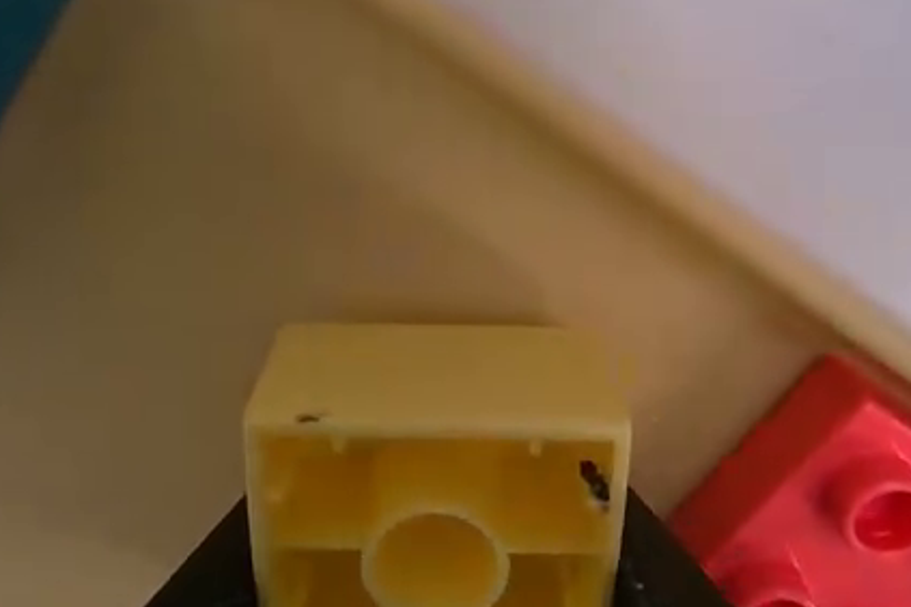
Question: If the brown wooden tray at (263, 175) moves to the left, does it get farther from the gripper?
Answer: Yes

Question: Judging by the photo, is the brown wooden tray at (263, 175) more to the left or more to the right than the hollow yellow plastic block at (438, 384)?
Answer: left

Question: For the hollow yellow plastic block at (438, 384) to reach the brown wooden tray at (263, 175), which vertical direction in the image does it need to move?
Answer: up

